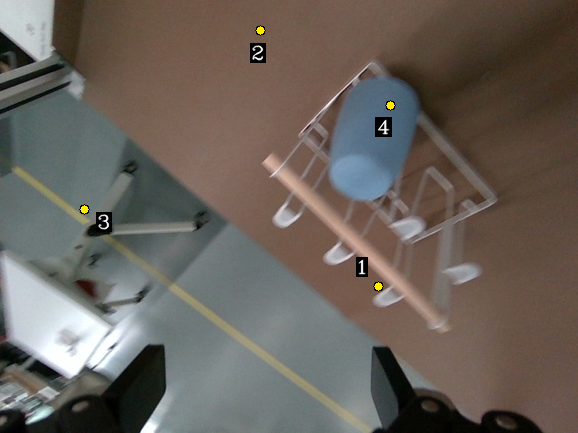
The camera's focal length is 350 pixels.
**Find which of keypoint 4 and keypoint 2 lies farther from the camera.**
keypoint 2

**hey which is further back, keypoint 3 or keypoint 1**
keypoint 3

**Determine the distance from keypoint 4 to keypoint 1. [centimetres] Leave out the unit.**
37.3

